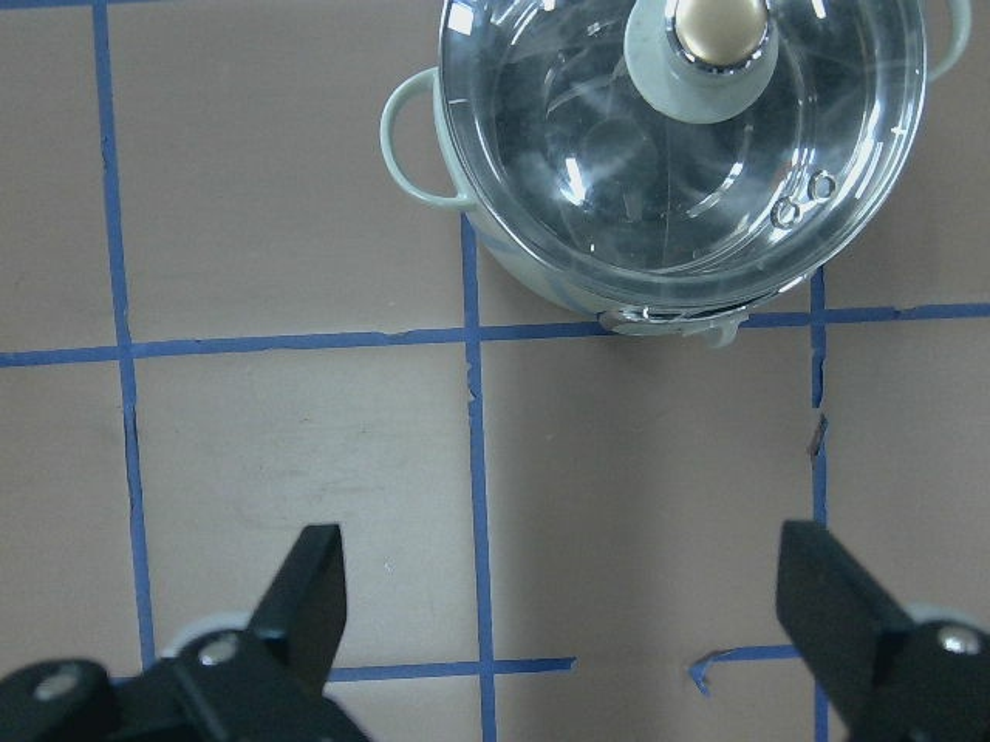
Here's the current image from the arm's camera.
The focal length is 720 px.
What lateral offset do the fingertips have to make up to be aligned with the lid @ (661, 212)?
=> 7.4 cm to the right.
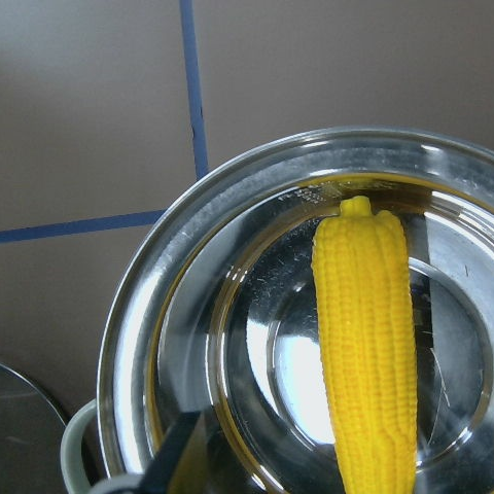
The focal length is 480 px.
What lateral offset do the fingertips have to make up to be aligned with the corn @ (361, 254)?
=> 1.1 cm to the right.
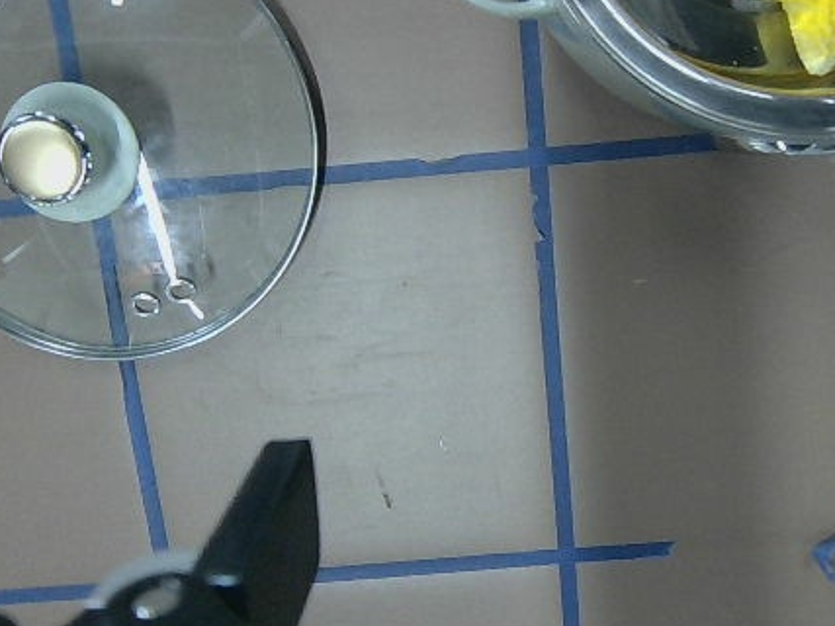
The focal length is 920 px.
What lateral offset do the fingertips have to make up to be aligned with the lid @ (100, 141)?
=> 22.2 cm to the left.
